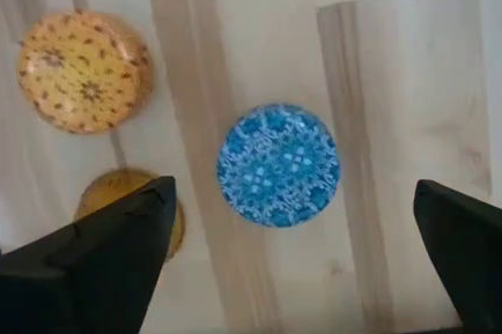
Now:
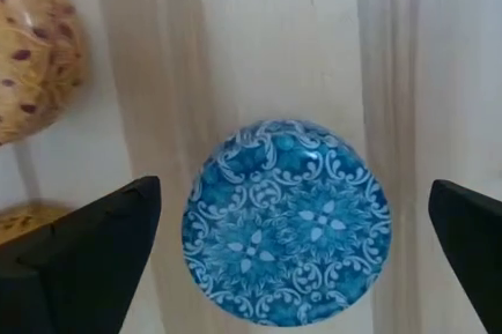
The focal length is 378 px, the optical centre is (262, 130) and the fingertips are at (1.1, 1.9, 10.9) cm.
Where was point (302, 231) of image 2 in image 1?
[286, 166]
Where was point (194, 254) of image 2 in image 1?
[224, 183]
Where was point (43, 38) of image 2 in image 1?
[136, 65]
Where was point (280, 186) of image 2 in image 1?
[271, 139]
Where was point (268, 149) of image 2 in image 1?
[262, 118]
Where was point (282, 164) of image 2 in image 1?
[271, 126]
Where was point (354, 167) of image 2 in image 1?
[312, 125]
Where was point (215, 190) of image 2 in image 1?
[234, 143]
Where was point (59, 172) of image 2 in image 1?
[139, 145]
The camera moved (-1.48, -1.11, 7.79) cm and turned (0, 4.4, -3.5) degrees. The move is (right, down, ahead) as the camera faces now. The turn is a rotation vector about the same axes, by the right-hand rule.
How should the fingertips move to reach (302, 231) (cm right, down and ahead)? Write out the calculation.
Same point in image 1: (286, 166)
Lens distortion: small
Corrected for the turn = (286, 166) rotated by (0, -4.4, 3.5) degrees = (255, 166)
Parallax in y = 166 - 231 = -65 px
Pixels from centre = 166 - 130 = 36 px
Depth = (focal length * move down - pixels from centre * move ahead) / parallax = (378 * (-1.11) - 36 * 7.79) / (-65) = (-419.58 - 280.44) / (-65) = -700.02 / (-65) = 10.8 cm
Right of the camera = (x - centre x) * depth / focal length = (302 - 262) * 10.8 / 378 = 1.1 cm
Down from the camera = (y - centre y) * depth / focal length = (231 - 130) * 10.8 / 378 = 2.9 cm
From the fingertips = (right, down, depth) - fingertips = (1.1, 2.9, 10.8) - (1.1, 1.9, 10.9) = (0.0, 1.0, -0.1) cm
Between the fingers? yes
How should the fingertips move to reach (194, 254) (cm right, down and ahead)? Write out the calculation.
Same point in image 1: (224, 183)
Lens distortion: small
Corrected for the turn = (224, 183) rotated by (0, -4.4, 3.5) degrees = (191, 180)
Parallax in y = 180 - 254 = -74 px
Pixels from centre = 180 - 130 = 50 px
Depth = (focal length * move down - pixels from centre * move ahead) / parallax = (378 * (-1.11) - 50 * 7.79) / (-74) = (-419.58 - 389.5) / (-74) = -809.08 / (-74) = 10.9 cm
Right of the camera = (x - centre x) * depth / focal length = (194 - 262) * 10.9 / 378 = -2.0 cm
Down from the camera = (y - centre y) * depth / focal length = (254 - 130) * 10.9 / 378 = 3.6 cm
From the fingertips = (right, down, depth) - fingertips = (-2.0, 3.6, 10.9) - (1.1, 1.9, 10.9) = (-3.1, 1.7, 0.0) cm
Between the fingers? maybe
